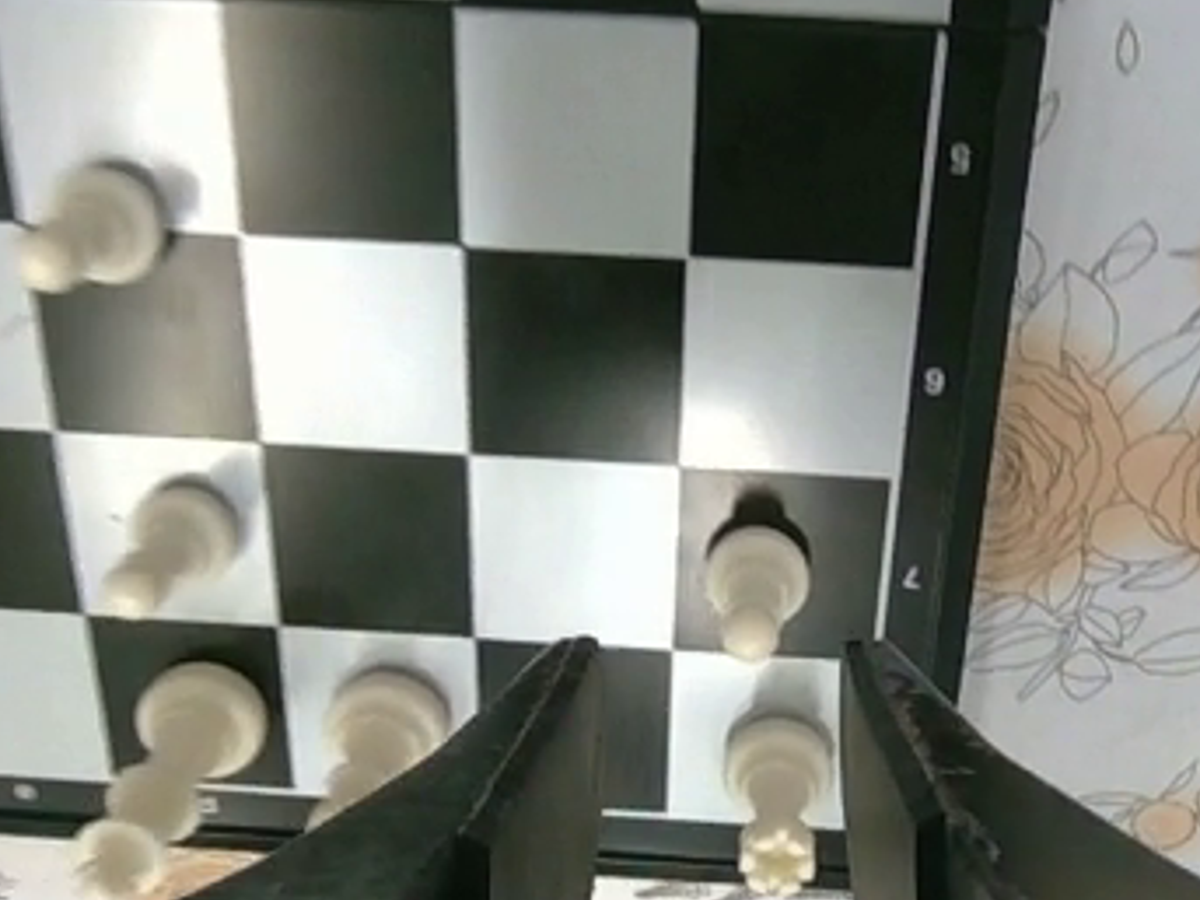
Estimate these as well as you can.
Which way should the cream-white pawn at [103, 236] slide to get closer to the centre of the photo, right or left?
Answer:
right
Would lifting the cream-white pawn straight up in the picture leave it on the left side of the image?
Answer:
yes
